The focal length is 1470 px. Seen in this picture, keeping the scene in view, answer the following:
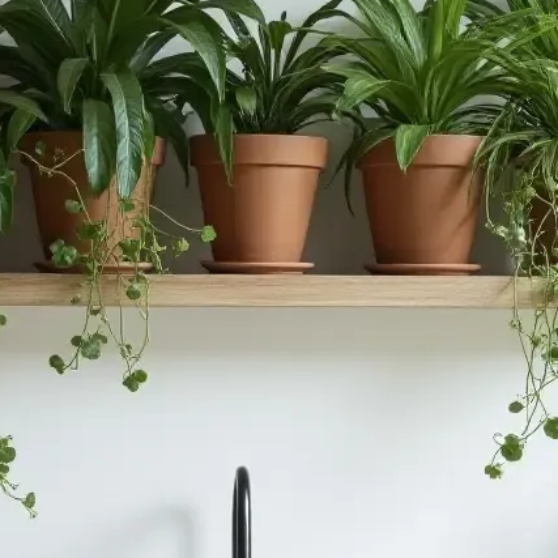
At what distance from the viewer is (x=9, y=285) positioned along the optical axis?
8.30ft

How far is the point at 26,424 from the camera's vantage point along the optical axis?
279 cm

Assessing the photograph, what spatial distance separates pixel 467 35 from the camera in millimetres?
2569

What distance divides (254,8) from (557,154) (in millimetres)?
583

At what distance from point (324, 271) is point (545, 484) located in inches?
23.6

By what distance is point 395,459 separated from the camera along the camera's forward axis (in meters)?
2.84

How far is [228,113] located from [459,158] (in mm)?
413

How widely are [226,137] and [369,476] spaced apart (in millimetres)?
752

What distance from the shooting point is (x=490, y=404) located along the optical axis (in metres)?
2.85

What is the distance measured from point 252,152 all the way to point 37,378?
629 mm

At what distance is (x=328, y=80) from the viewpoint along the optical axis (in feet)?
8.80

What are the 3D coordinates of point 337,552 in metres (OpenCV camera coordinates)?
(0.11, 0.53, 2.82)

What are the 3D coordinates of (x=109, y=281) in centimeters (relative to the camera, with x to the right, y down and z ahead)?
(-29, 0, 253)

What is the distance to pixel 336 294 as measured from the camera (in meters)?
2.56

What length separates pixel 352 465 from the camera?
2.83 metres

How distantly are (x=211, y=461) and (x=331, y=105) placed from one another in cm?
72

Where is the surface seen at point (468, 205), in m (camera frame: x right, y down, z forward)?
(0.33, -0.13, 2.62)

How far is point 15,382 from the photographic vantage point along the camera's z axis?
279 centimetres
